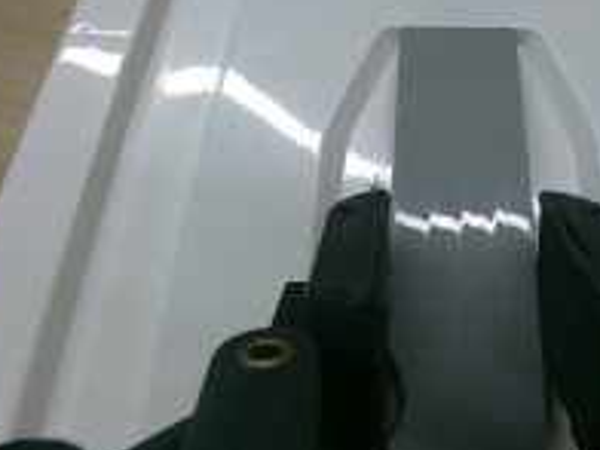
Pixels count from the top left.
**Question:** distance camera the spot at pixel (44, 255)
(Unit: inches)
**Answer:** About 4.4in

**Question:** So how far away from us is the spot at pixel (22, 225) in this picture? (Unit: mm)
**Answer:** About 119mm

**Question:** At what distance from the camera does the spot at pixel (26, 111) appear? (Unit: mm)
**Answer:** About 302mm

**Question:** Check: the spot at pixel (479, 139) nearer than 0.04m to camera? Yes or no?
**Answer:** No

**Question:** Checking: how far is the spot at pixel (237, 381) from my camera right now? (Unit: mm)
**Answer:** About 65mm

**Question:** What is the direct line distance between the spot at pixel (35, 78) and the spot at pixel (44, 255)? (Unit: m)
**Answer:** About 0.226m

